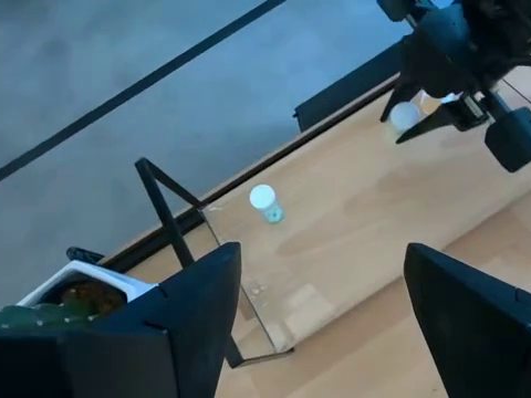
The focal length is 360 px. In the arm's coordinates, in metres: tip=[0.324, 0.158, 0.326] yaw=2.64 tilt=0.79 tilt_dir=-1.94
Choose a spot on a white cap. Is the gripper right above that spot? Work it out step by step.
White cap: at (262, 197)
Where the gripper would land: (335, 339)
Offset right in the image ≈ -0.068 m
Offset up in the image ≈ 0.133 m
Image right, in the arm's axes = (cos(yaw), sin(yaw)) = (cos(2.64), sin(2.64)) = (-0.877, 0.481)
Image up, in the arm's axes = (-sin(yaw), cos(yaw)) = (-0.481, -0.877)
Move = offset right · image right + offset up · image up = -0.068 · (-0.877, 0.481) + 0.133 · (-0.481, -0.877) = (-0.004, -0.149) m
Target = tip + move = (0.324, 0.158) + (-0.004, -0.149) = (0.320, 0.009) m
Distance to move = √((-0.004)² + (-0.149)²) = 0.149 m
Lined up (within 0.02 m)? 0.149 ≥ 0.02, so no
